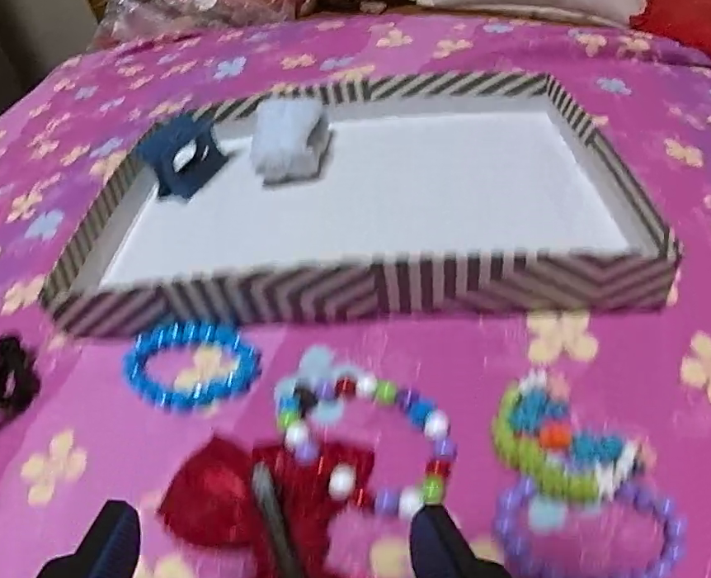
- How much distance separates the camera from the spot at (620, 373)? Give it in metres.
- Close to 0.203 metres.
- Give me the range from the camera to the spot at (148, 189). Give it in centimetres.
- The spot at (148, 189) sits about 36.4 centimetres away.
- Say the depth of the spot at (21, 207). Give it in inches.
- Roughly 16.4 inches.
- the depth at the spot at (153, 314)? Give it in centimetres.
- About 23.7 centimetres from the camera.
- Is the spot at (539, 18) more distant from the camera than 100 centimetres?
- no
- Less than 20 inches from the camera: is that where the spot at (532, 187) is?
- yes
